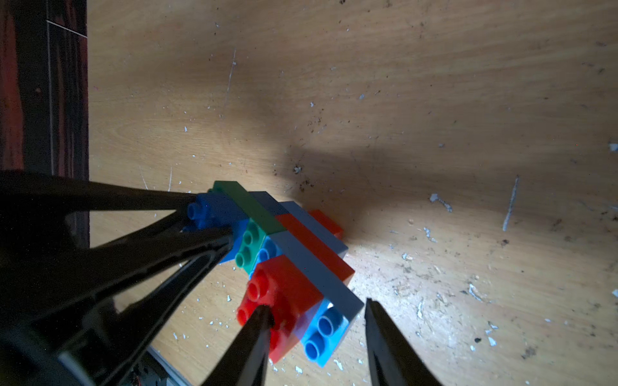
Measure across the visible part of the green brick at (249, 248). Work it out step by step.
Physical size ≈ 2.9 cm
Opposite edges: (242, 268), (258, 225)
Apparent size = sqrt((258 - 242)^2 + (268 - 225)^2) = 46 px
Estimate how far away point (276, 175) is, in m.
0.219
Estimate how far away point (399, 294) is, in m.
0.166
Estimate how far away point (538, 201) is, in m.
0.126
